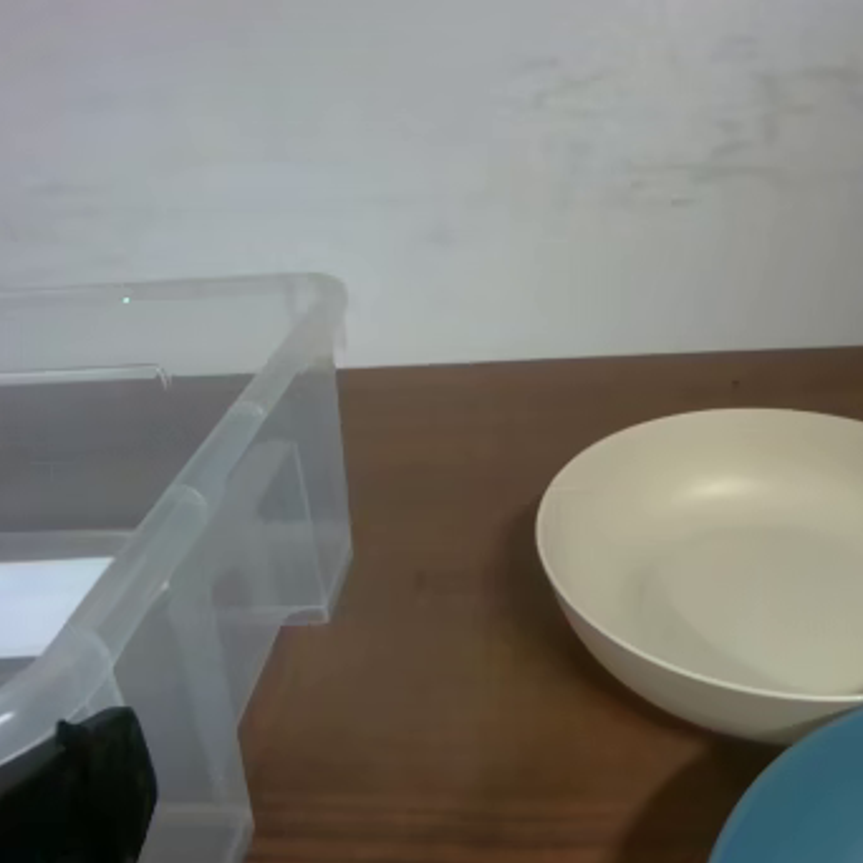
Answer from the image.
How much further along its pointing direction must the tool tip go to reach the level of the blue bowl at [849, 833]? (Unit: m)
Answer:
0.105 metres
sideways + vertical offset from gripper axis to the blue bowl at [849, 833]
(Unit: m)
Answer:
right 0.092 metres; down 0.137 metres
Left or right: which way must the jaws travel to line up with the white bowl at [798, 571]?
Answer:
right
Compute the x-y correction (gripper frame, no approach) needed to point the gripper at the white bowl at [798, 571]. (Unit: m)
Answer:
right 0.118 metres; down 0.140 metres
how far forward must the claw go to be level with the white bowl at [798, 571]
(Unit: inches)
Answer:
10.1 inches
